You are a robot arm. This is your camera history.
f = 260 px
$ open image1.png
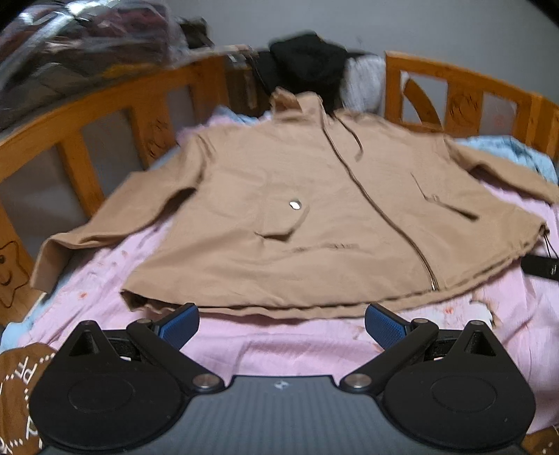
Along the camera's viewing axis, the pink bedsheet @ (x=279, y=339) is 20 centimeters out.
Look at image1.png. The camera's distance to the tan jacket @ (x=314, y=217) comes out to 36 centimeters.
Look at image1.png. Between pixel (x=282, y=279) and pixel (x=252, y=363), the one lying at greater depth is pixel (x=282, y=279).
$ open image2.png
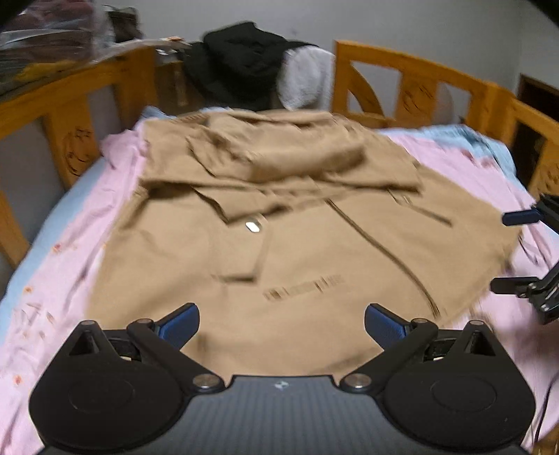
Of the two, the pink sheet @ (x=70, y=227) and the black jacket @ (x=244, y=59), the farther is the black jacket.
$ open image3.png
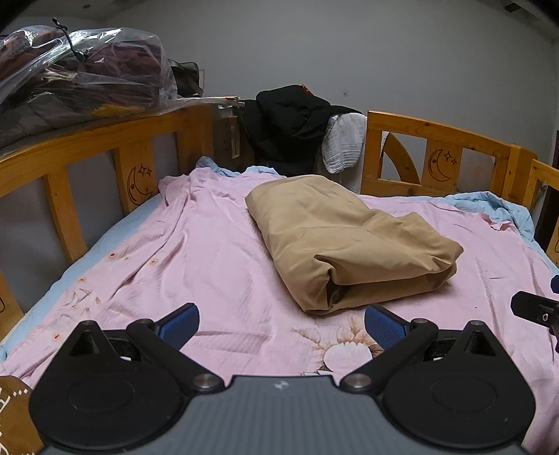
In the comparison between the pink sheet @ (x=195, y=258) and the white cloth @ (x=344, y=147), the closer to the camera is the pink sheet.
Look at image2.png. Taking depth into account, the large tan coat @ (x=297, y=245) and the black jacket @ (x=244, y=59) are 76 centimeters apart.
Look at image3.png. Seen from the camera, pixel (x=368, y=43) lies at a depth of 169 centimeters.
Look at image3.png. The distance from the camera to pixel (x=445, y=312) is 31 centimeters.
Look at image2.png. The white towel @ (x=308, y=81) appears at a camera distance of 90 centimeters.
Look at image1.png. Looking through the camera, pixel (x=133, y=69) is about 38 centimeters away.
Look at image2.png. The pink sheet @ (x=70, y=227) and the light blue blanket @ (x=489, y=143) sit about 98 centimeters from each other.
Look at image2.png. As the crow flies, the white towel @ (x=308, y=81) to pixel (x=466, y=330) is 106 centimeters.
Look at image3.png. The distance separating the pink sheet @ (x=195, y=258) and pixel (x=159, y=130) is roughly 42 centimeters.
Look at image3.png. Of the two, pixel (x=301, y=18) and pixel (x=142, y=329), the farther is pixel (x=301, y=18).
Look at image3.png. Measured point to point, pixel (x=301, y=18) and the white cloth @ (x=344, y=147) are 171 centimeters apart.
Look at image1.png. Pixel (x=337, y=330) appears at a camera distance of 22 centimeters.
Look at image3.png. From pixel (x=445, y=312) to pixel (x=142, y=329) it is 37 centimeters.
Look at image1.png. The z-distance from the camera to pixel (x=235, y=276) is 25 centimeters.
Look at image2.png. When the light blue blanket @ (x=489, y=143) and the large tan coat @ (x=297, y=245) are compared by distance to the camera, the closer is the large tan coat.
